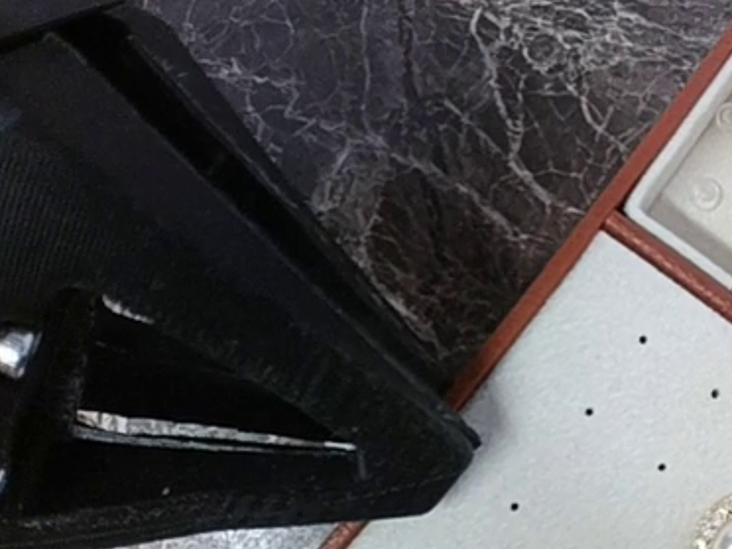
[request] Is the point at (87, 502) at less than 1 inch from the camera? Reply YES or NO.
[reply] NO
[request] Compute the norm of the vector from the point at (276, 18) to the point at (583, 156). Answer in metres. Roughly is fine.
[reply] Roughly 0.09 metres in a straight line.
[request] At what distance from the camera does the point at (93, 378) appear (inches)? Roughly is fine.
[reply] It's 4 inches away.
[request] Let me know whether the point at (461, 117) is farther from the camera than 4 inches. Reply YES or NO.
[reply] YES
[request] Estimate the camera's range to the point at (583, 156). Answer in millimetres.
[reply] Depth: 132 millimetres.
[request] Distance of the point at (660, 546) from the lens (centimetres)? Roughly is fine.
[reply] The camera is 9 centimetres from the point at (660, 546).
